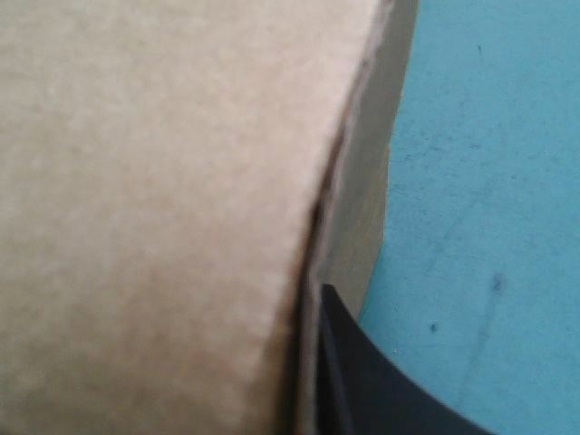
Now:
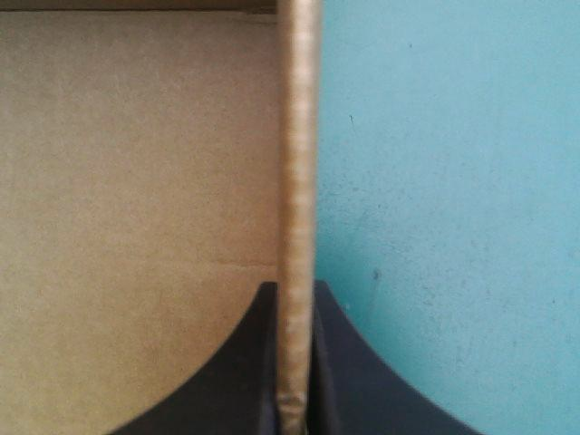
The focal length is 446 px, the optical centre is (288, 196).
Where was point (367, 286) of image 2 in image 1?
[480, 300]
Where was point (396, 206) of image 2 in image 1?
[543, 181]
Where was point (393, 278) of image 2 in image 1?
[529, 295]
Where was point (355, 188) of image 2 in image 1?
[475, 146]
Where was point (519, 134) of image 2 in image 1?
out of view
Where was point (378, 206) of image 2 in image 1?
[511, 177]
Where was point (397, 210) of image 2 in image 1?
[544, 188]
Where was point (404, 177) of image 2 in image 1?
[560, 140]
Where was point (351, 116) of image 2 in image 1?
[479, 46]
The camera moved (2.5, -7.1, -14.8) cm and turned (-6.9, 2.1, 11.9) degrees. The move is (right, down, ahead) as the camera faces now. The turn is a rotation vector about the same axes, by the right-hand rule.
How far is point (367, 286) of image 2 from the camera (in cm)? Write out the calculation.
Match in image 1: (480, 300)
Lens distortion: small
Corrected for the turn = (480, 300) rotated by (6.9, -2.1, -11.9) degrees = (470, 205)
Disparity in x = 470 - 367 = 103 px
Pixels from centre = 470 - 288 = 182 px
Depth = (focal length · move right - pixels from centre · move ahead) / disparity = (446 · 2.5 - 182 · (-14.8)) / 103 = (1115 - (-2693.6)) / 103 = 3808.6 / 103 = 37.0 cm
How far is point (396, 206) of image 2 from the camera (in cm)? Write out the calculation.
Match in image 1: (543, 181)
Lens distortion: small
Corrected for the turn = (543, 181) rotated by (6.9, -2.1, -11.9) degrees = (512, 77)
Disparity in y = 77 - 206 = -129 px
Pixels from centre = 77 - 196 = -119 px
Depth = (focal length · move down - pixels from centre · move ahead) / disparity = (446 · (-7.1) - (-119) · (-14.8)) / (-129) = (-3166.6 - 1761.2) / (-129) = -4927.8 / (-129) = 38.2 cm
